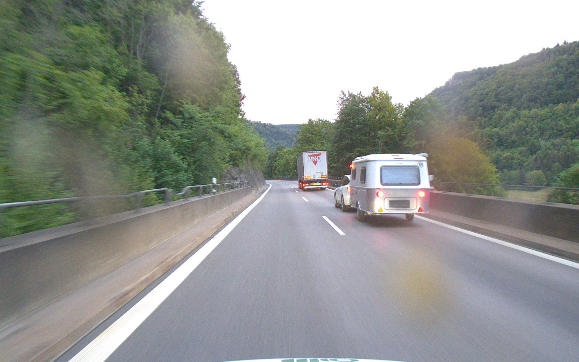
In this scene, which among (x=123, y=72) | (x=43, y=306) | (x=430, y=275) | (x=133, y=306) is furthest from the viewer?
(x=123, y=72)

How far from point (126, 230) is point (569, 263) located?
306 inches

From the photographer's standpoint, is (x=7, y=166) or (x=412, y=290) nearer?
(x=412, y=290)

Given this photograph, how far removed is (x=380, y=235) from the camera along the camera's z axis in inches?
509

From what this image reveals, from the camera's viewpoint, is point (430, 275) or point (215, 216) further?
point (215, 216)

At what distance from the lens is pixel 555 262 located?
8851 millimetres

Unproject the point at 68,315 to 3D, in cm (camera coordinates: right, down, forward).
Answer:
(-231, 134, 498)

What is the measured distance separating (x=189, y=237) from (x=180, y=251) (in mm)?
2300

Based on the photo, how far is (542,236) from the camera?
37.1 ft

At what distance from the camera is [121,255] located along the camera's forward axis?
7860 millimetres

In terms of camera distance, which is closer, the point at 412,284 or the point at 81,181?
the point at 412,284

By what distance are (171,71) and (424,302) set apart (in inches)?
1909

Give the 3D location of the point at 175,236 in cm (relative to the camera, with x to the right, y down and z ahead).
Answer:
(-285, 134, 1165)

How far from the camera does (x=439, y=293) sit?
21.0 ft

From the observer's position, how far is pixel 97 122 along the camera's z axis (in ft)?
89.0

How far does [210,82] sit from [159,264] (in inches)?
1577

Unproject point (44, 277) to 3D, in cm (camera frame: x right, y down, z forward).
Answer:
(-271, 103, 529)

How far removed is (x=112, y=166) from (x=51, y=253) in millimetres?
27879

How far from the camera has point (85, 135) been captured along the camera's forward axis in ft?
95.0

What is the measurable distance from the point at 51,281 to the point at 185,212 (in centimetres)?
770

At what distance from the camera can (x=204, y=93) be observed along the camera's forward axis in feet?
150

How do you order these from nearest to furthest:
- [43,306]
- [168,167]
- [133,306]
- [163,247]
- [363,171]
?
[43,306] < [133,306] < [163,247] < [363,171] < [168,167]

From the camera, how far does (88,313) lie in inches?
200
